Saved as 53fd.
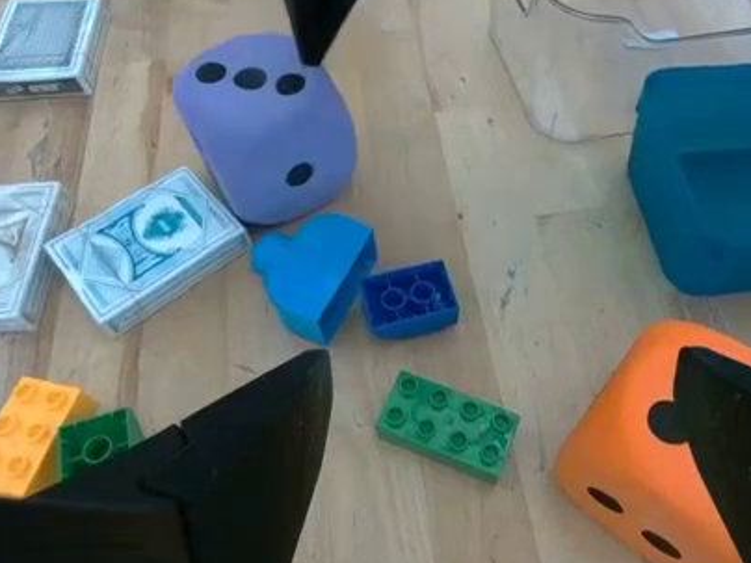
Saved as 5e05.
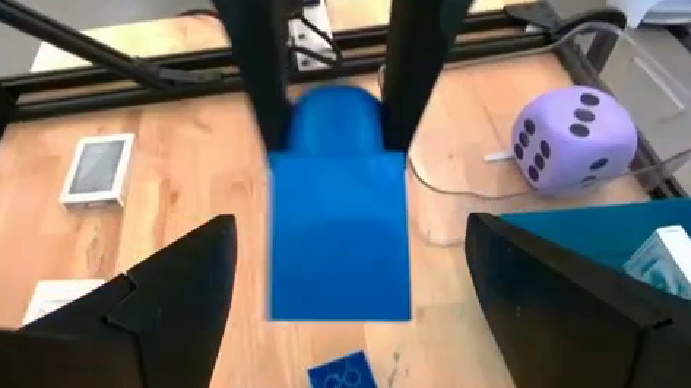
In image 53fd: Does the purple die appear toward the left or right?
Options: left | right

left

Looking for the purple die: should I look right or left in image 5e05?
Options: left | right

right

